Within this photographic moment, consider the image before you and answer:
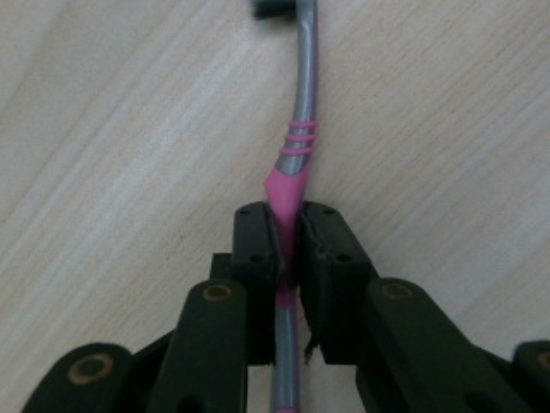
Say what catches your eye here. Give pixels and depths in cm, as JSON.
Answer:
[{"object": "pink-and-grey toothbrush", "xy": [296, 162], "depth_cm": 10.0}]

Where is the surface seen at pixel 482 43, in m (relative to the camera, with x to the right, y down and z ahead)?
(0.055, -0.043, 0.102)

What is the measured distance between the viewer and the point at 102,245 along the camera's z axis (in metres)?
0.12

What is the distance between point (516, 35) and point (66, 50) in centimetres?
12.6

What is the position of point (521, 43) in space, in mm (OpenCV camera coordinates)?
(65, -43, 102)

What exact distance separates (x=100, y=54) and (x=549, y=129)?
0.419ft

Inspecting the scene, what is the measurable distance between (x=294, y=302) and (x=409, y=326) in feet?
0.13

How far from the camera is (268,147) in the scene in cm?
10.9

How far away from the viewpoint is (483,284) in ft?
0.37

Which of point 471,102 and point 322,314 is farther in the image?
point 471,102

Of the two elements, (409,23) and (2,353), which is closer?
(409,23)

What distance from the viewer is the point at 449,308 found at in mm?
115

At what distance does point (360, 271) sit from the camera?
0.242 ft

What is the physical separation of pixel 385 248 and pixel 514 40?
0.07 m

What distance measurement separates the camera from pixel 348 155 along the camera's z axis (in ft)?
0.35

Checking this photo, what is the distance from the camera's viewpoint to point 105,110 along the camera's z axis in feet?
0.36

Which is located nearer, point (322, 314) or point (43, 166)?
point (322, 314)

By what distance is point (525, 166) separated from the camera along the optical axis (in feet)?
0.35
